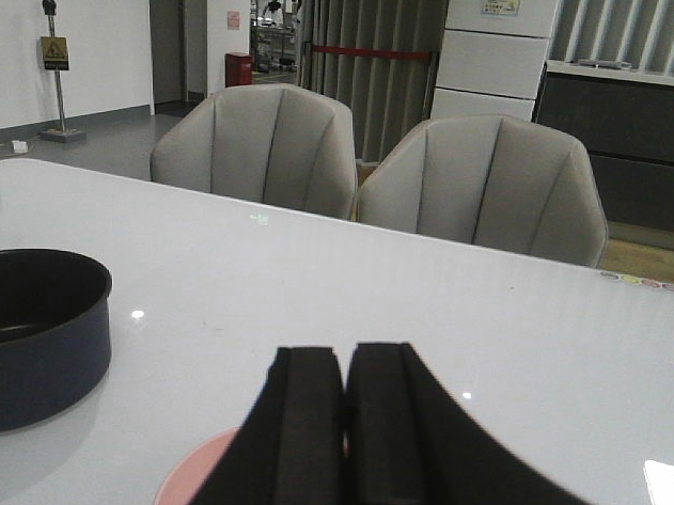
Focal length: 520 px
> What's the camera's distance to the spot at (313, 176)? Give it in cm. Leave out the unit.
112.6
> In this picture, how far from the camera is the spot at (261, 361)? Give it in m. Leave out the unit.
0.522
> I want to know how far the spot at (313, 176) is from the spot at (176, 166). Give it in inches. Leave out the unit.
12.0
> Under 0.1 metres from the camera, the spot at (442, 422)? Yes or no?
Yes.
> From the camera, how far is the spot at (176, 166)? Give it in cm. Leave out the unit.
115.4
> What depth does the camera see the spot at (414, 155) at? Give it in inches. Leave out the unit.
42.2
